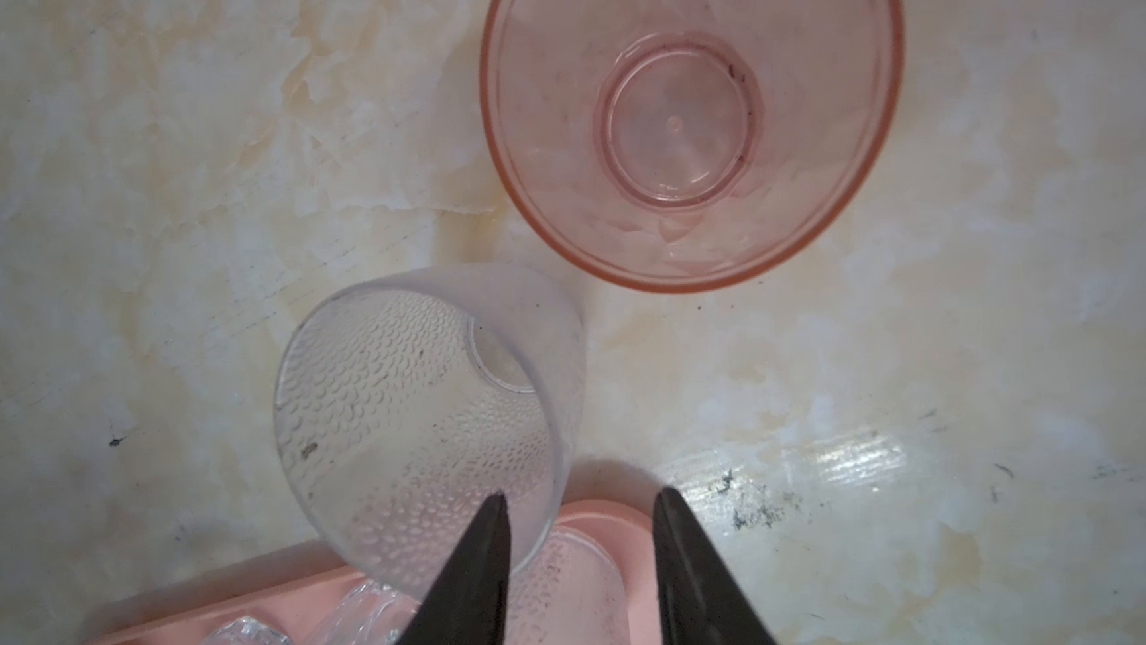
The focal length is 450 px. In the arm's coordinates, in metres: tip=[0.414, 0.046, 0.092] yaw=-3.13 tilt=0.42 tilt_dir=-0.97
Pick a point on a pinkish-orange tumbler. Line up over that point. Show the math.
Pinkish-orange tumbler: pixel (693, 58)
Spot straight below the gripper: (626, 376)
Error right in the picture: about 0.022 m
Error up in the picture: about 0.107 m
Picture right, in the arm's axes = (cos(yaw), sin(yaw)) = (cos(-3.13), sin(-3.13)) = (-1.000, -0.012)
Picture up, in the arm's axes = (-sin(yaw), cos(yaw)) = (0.012, -1.000)
Move = error right * picture right + error up * picture up = 0.022 * (-1.000, -0.012) + 0.107 * (0.012, -1.000) = (-0.021, -0.107) m
New position = tip + move = (0.414, 0.046) + (-0.021, -0.107) = (0.393, -0.061) m
Distance to move = sqrt((-0.021)^2 + (-0.107)^2) = 0.109 m
Lined up already (within 0.02 m)? 0.109 >= 0.02, so no
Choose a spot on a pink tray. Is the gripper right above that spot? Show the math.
Pink tray: pixel (291, 604)
Spot straight below the gripper: (626, 376)
Error right in the picture: about -0.167 m
Error up in the picture: about -0.126 m
Picture right, in the arm's axes = (cos(yaw), sin(yaw)) = (cos(-3.13), sin(-3.13)) = (-1.000, -0.012)
Picture up, in the arm's axes = (-sin(yaw), cos(yaw)) = (0.012, -1.000)
Move = error right * picture right + error up * picture up = -0.167 * (-1.000, -0.012) + (-0.126) * (0.012, -1.000) = (0.165, 0.128) m
New position = tip + move = (0.414, 0.046) + (0.165, 0.128) = (0.579, 0.174) m
Distance to move = sqrt(0.165^2 + 0.128^2) = 0.209 m
Lined up (within 0.02 m)? 0.209 >= 0.02, so no
